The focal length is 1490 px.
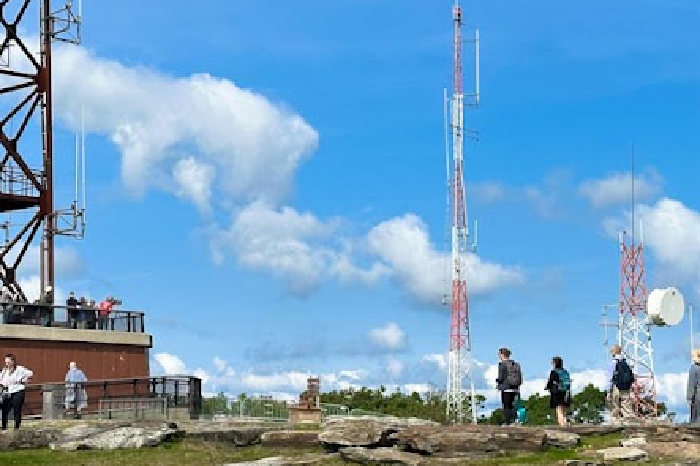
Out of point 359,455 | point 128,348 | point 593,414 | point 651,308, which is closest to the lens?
point 359,455

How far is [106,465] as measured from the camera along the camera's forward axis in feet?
92.9

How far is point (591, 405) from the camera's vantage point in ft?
197

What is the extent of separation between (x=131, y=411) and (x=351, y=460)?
12.1m

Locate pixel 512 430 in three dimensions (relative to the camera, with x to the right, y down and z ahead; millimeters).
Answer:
(2979, 3621, 27580)

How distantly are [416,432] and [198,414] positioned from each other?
40.3 feet

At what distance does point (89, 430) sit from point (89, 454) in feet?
6.59

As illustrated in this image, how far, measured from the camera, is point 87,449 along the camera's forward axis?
30592mm

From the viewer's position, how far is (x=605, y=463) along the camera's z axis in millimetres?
24397

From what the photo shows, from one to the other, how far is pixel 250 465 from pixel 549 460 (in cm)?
511

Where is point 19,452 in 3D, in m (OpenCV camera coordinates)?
(-6.81, 4.53, 30.54)

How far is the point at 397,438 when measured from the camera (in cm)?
2761

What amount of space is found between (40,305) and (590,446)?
74.5ft

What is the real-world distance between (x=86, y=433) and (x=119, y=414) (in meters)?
5.29

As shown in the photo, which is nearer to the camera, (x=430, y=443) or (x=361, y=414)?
(x=430, y=443)

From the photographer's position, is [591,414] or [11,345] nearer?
[11,345]

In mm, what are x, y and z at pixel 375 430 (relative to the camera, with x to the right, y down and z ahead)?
(467, 3682, 27920)

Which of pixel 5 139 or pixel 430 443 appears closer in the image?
pixel 430 443

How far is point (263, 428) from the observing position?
3150 centimetres

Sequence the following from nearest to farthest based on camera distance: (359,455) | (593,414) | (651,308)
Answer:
(359,455) → (651,308) → (593,414)

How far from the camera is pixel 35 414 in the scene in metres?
41.3

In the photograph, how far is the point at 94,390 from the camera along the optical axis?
4407cm

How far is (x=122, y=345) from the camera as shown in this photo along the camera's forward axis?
4729cm
